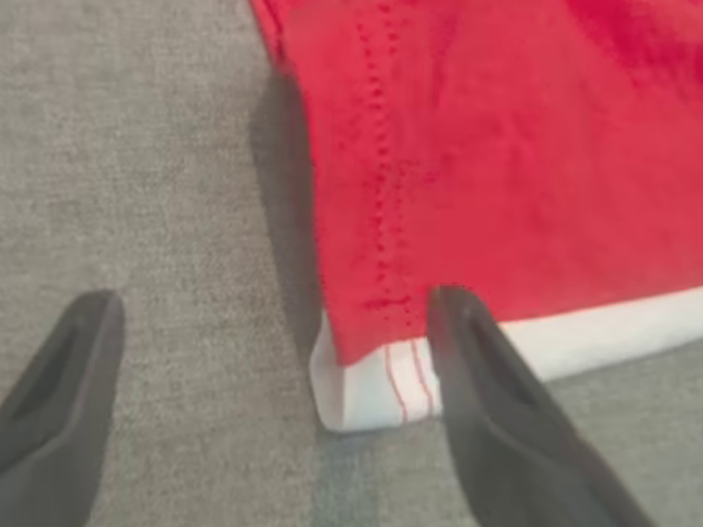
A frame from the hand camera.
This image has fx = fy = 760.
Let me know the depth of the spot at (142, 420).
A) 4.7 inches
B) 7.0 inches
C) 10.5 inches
A)
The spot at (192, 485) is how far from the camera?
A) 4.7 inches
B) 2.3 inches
A)
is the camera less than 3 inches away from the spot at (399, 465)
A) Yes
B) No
B)
